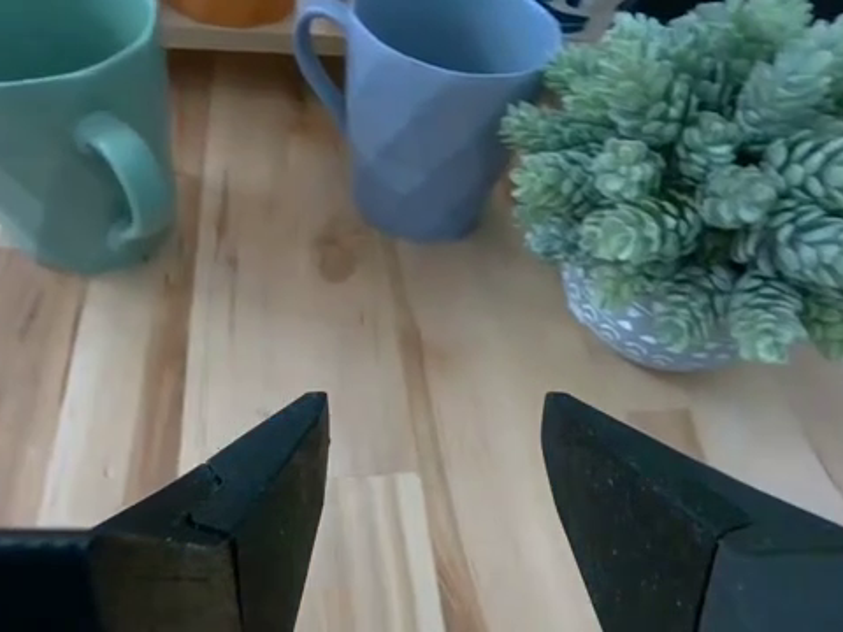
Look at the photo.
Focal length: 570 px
Tell me: does a rightward step of the gripper take it toward the spiky green plant at (x=729, y=143)?
A) Yes
B) No
A
For a robot that picked up the spiky green plant at (x=729, y=143), which way would it carry it to reach the green mug at (x=55, y=158), left or right in the frame?
A) left
B) right
A
Which vertical direction in the image should the gripper move in to line up with the spiky green plant at (x=729, y=143)?
A) up
B) down
A
